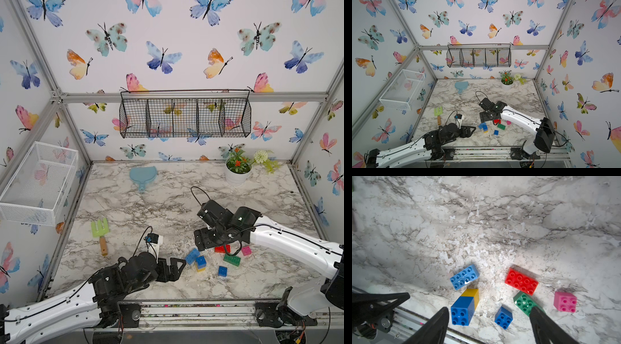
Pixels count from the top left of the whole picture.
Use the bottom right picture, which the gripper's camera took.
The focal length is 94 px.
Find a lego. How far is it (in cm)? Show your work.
Position in the image: (521, 281)
Endpoints: (506, 275), (535, 288)
Apparent size = sqrt((535 - 506)**2 + (288 - 275)**2) = 32 px
Physical size ~ 6.5 cm
Distance from the camera = focal length * physical size / apparent size = 94 * 6.5 / 32 = 19.1 cm
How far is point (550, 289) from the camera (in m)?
0.21
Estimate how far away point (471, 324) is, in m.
0.25
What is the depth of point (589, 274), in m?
0.20
